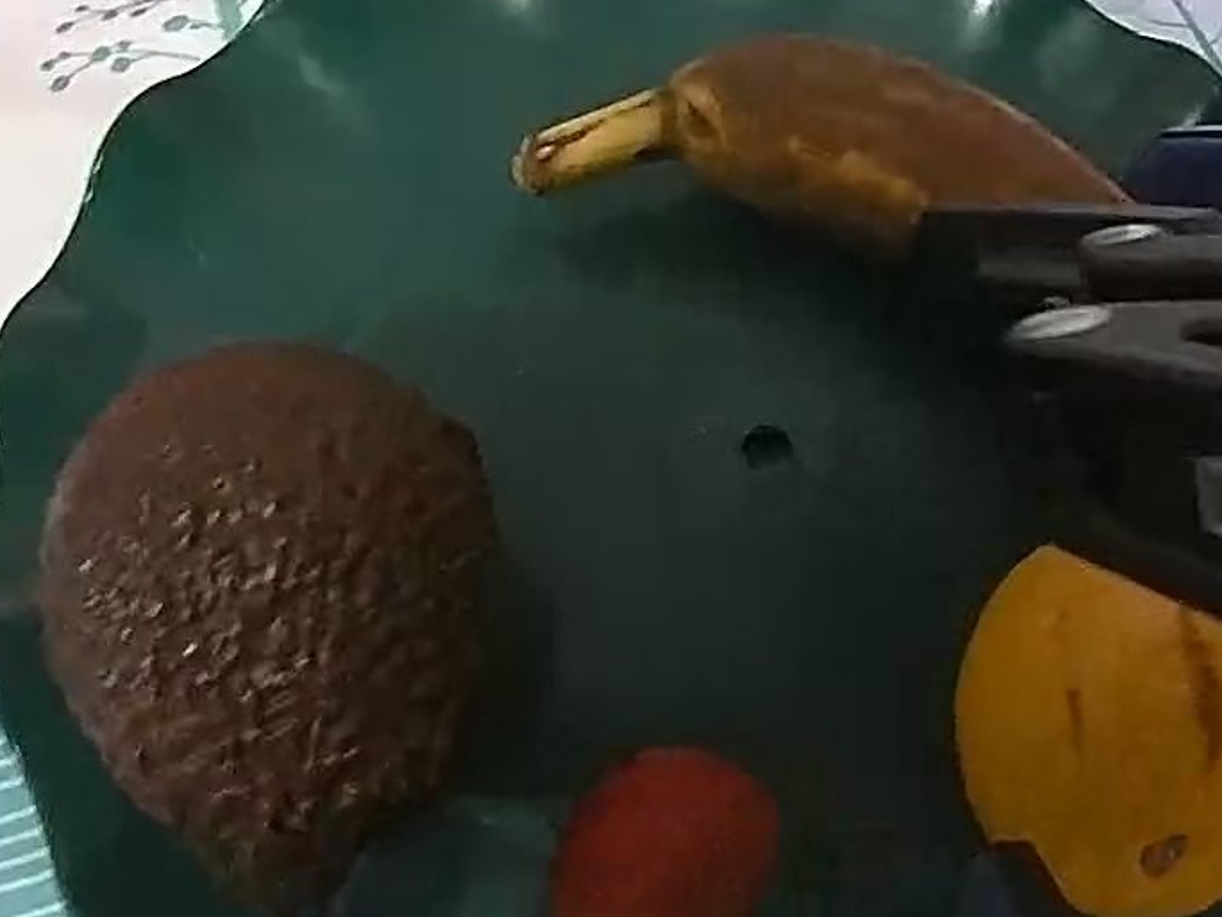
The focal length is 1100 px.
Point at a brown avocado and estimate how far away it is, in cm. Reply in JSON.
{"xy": [272, 624], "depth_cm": 11.6}
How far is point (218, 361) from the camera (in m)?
0.123
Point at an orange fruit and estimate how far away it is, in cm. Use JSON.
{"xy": [1138, 730], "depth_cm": 12.0}
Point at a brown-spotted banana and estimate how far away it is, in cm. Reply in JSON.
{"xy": [824, 126], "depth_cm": 16.2}
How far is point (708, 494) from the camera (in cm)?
17.1
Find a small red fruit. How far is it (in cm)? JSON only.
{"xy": [665, 871], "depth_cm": 13.2}
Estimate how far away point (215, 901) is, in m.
0.137
